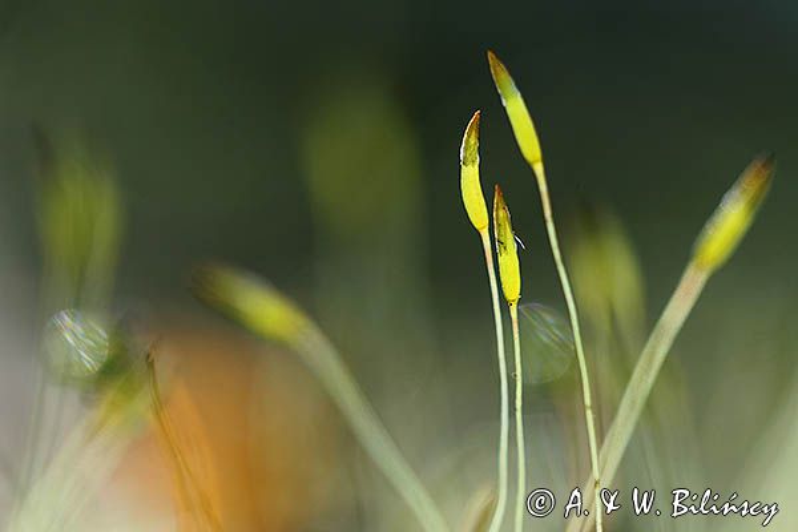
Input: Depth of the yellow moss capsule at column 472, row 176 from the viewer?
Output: 4.0 cm
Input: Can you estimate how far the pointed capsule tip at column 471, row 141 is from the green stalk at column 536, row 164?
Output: 0.2 cm
